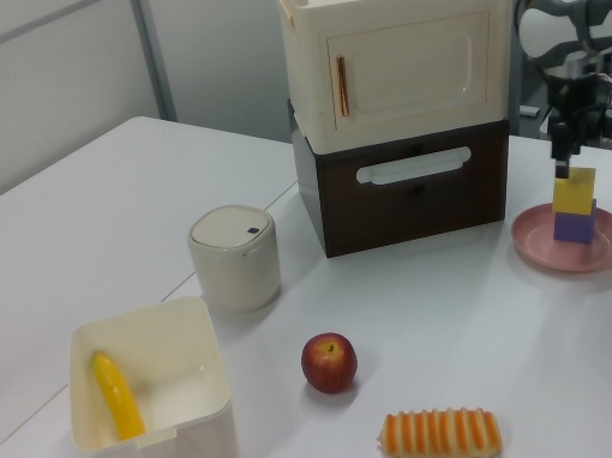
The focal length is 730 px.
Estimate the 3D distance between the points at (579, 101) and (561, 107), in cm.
2.9
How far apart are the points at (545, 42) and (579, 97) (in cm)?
19.3
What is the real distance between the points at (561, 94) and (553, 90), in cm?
1.4
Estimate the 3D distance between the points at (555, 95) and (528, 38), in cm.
18.0
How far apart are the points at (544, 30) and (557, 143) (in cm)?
23.2
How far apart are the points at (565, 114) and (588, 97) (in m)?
0.04
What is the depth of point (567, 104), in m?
1.14
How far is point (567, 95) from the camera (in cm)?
113.6
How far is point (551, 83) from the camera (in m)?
1.15
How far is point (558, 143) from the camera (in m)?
1.14
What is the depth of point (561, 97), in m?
1.14
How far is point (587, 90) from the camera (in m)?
1.13
